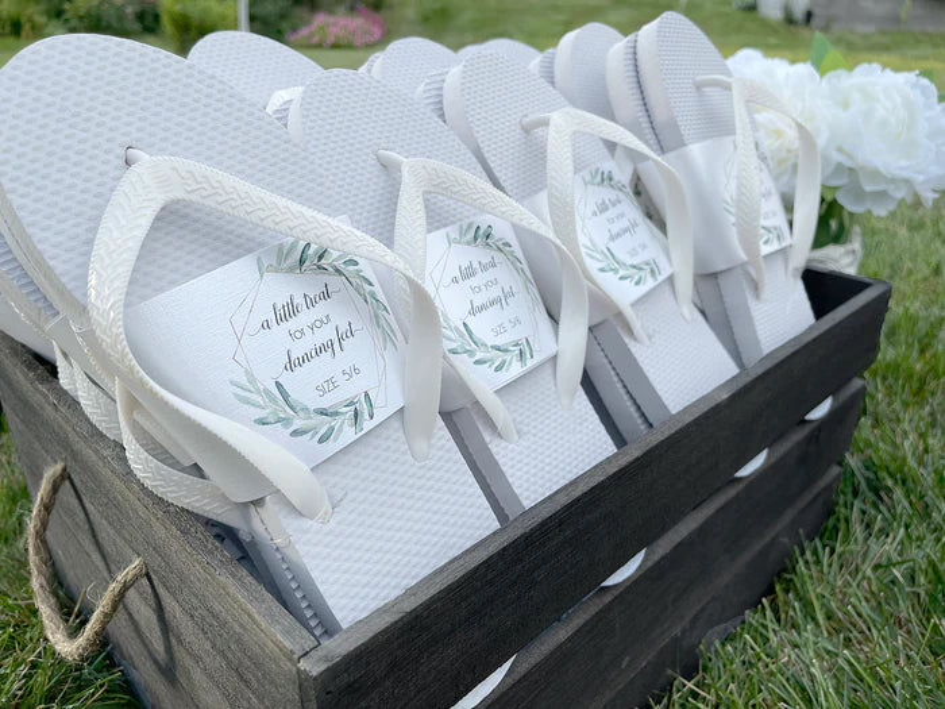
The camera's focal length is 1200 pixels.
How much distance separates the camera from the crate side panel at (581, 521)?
45.7 cm.
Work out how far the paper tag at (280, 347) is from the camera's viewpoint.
42.0 cm.
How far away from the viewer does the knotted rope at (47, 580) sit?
51.1 cm.
